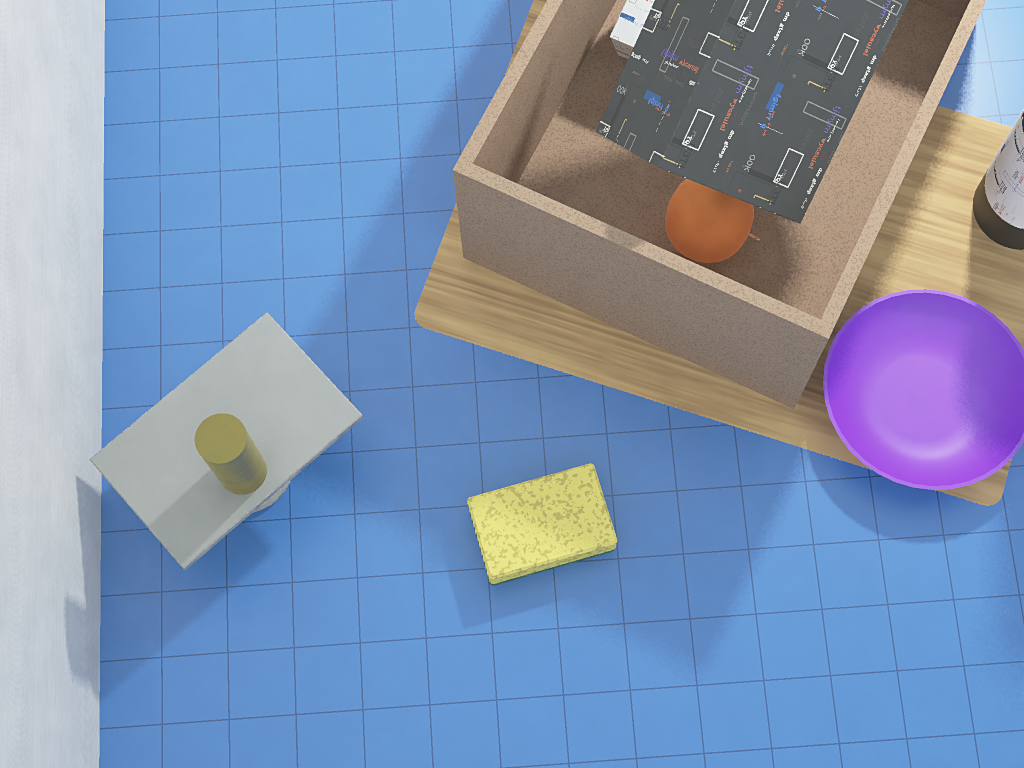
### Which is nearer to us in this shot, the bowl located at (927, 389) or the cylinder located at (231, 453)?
It looks like the cylinder is nearer.

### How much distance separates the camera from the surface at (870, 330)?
About 1.33 meters from the camera.

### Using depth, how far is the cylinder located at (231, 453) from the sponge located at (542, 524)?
Close to 0.26 meters.

